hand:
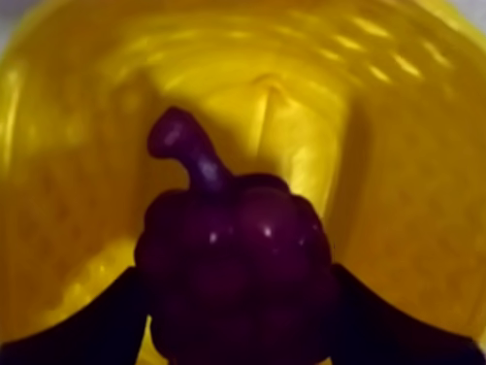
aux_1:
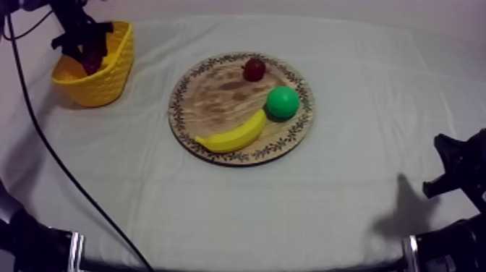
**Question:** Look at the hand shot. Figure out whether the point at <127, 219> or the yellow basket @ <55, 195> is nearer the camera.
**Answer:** yellow basket @ <55, 195>

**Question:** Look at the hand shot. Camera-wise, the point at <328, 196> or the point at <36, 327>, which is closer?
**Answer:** point at <36, 327>

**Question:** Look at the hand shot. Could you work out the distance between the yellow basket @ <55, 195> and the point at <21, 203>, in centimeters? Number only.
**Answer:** 1.9

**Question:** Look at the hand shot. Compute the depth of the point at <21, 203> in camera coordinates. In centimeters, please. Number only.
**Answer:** 11.0

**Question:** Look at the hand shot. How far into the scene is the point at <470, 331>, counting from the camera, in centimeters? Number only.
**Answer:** 12.4

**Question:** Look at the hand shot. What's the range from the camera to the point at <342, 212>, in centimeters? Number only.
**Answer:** 21.3

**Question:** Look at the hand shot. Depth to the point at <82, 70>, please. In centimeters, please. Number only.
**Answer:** 12.0

